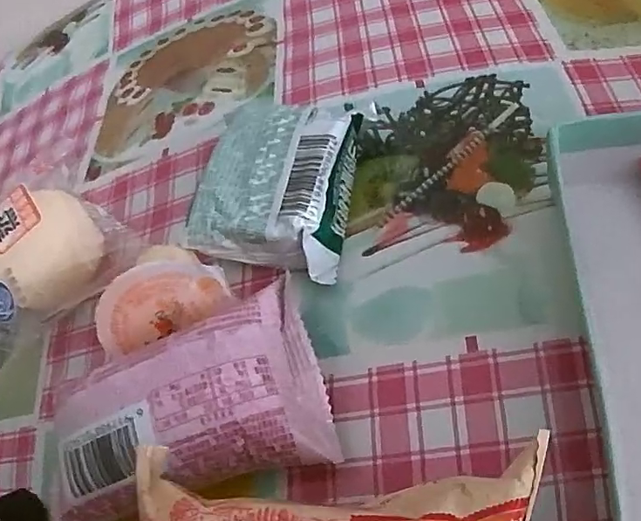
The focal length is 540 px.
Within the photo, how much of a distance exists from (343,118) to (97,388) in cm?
12.3

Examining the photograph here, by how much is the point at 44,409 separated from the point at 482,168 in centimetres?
20.7

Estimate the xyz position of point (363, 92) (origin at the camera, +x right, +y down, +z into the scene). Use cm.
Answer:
(1.8, -7.5, 22.9)

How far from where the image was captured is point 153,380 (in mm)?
151

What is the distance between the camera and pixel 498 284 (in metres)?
0.17

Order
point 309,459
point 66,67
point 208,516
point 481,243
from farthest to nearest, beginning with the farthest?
1. point 66,67
2. point 481,243
3. point 309,459
4. point 208,516

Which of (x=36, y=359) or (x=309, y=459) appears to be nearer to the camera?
(x=309, y=459)

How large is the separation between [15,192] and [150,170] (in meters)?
0.07

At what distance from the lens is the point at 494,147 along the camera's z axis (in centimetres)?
19.4

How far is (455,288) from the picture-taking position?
0.559ft

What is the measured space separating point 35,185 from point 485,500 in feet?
0.74

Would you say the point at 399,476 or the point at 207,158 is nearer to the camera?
the point at 399,476

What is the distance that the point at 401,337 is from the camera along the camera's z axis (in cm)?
16.9

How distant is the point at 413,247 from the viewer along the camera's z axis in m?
0.18

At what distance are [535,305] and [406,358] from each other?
0.145ft

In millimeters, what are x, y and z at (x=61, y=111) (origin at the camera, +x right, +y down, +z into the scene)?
(-173, -112, 330)

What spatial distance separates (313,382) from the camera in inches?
6.10

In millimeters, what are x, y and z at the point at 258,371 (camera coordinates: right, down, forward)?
(-17, 31, 148)

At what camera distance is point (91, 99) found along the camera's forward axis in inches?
12.61

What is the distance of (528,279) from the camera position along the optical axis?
16.3 centimetres

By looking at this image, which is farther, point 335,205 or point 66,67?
point 66,67

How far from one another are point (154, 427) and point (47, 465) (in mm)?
94

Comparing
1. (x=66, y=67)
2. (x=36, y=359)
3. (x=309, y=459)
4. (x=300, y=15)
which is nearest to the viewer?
(x=309, y=459)
